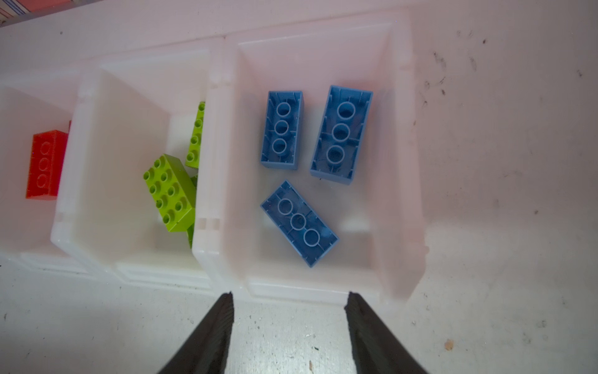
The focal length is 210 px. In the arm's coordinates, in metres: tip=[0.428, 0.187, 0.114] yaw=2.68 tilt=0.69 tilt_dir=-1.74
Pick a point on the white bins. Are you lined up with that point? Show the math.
White bins: at (401, 162)
Where the gripper would land if it went straight down: (303, 277)
Error right in the picture ≈ 0.061 m
Error up in the picture ≈ 0.064 m
Picture right, in the arm's axes = (cos(yaw), sin(yaw)) = (cos(2.68), sin(2.68)) = (-0.895, 0.445)
Picture up, in the arm's axes = (-sin(yaw), cos(yaw)) = (-0.445, -0.895)
Move = error right × picture right + error up × picture up = 0.061 × (-0.895, 0.445) + 0.064 × (-0.445, -0.895) = (-0.083, -0.030) m
New position = tip + move = (0.428, 0.187) + (-0.083, -0.030) = (0.345, 0.157) m
Distance to move = √((-0.083)² + (-0.030)²) = 0.088 m
Lined up (within 0.02 m)? 0.088 ≥ 0.02, so no
